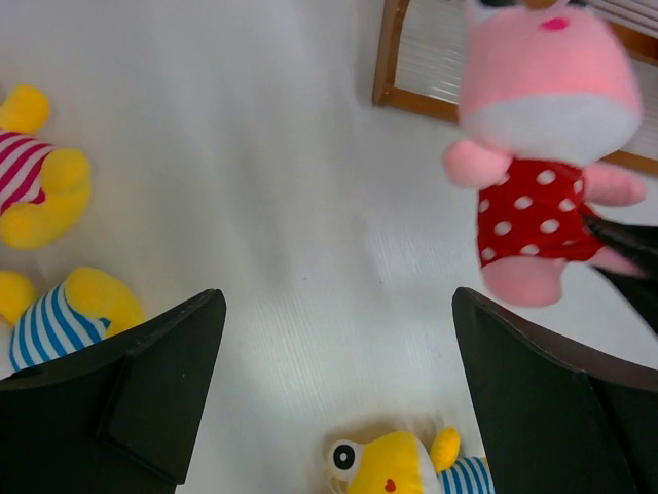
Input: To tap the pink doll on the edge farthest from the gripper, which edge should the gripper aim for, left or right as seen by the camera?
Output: right
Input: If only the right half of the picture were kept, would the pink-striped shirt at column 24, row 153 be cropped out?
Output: yes
